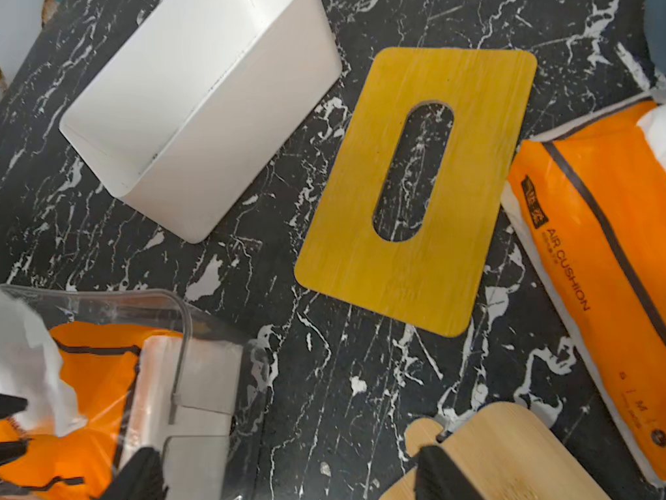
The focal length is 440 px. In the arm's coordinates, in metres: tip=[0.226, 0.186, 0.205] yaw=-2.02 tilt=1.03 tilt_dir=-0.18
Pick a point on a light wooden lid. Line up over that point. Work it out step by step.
Light wooden lid: pixel (549, 498)
Going straight down, the gripper lands at: (428, 474)
Offset right in the image ≈ 0.059 m
Offset up in the image ≈ -0.009 m
Image right, in the arm's axes = (cos(yaw), sin(yaw)) = (cos(-2.02), sin(-2.02)) = (-0.434, -0.901)
Image up, in the arm's axes = (-sin(yaw), cos(yaw)) = (0.901, -0.434)
Move = offset right * image right + offset up * image up = 0.059 * (-0.434, -0.901) + (-0.009) * (0.901, -0.434) = (-0.034, -0.049) m
Target = tip + move = (0.226, 0.186) + (-0.034, -0.049) = (0.192, 0.137) m
Length of the move = sqrt((-0.034)^2 + (-0.049)^2) = 0.060 m
Lined up already (within 0.02 m)? 0.060 >= 0.02, so no
